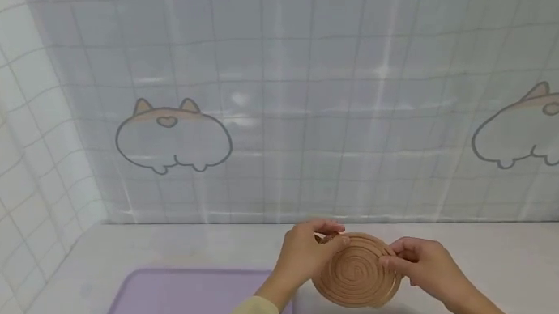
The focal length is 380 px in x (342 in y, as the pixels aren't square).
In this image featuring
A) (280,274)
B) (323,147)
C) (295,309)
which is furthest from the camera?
(323,147)

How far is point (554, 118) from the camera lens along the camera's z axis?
0.62 m

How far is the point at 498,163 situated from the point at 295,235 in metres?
0.41

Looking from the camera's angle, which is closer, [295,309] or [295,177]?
[295,309]

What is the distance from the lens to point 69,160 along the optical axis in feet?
2.28

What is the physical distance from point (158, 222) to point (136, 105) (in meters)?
0.32

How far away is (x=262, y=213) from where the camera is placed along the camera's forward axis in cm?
76.4

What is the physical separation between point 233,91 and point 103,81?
0.21 meters

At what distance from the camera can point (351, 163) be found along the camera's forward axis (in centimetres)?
68.0

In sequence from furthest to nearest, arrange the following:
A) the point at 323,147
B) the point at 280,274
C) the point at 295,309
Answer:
1. the point at 323,147
2. the point at 295,309
3. the point at 280,274

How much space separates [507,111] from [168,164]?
57.8 centimetres

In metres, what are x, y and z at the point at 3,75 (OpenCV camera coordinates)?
(-0.396, -0.129, 0.519)

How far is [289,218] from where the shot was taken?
77.1cm

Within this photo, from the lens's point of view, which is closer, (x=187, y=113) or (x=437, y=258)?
(x=437, y=258)

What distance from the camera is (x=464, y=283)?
438 mm

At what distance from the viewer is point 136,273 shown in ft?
2.22

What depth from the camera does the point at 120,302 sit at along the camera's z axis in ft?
2.01

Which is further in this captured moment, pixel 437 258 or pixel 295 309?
pixel 295 309

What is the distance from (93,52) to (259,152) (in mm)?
323

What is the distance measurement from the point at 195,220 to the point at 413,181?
44.5 centimetres

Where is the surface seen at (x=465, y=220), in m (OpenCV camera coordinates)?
(0.363, 0.138, 0.756)

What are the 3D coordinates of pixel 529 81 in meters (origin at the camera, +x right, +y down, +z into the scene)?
(0.367, -0.122, 0.582)

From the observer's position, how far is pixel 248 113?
2.048ft
